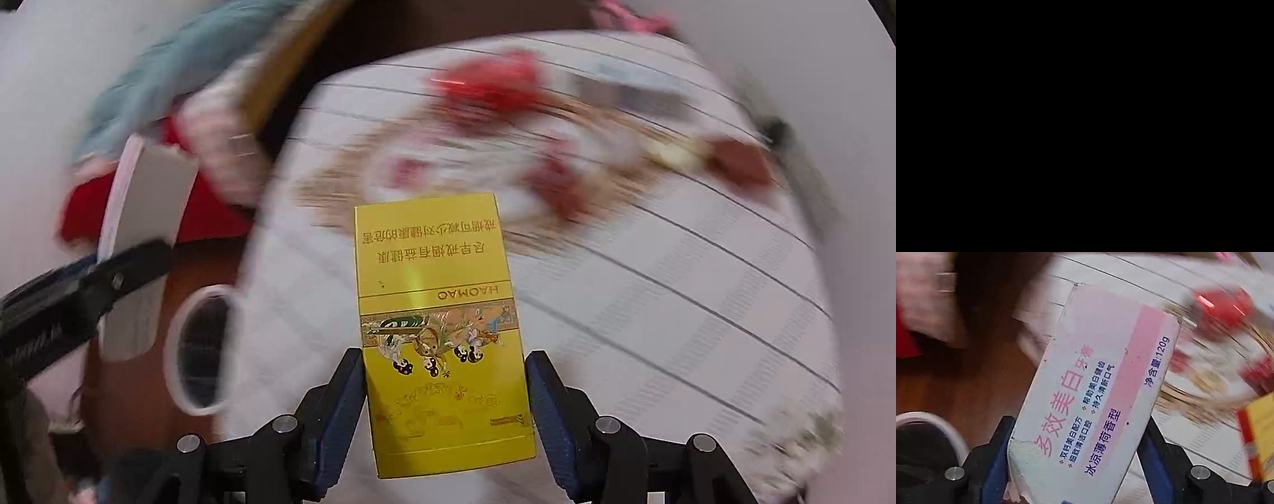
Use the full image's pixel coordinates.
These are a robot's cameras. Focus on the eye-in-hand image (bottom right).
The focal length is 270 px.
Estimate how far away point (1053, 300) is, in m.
0.429
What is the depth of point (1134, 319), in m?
0.106
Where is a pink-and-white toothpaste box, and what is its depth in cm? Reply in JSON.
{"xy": [1096, 404], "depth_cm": 9.8}
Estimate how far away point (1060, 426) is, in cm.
9.7
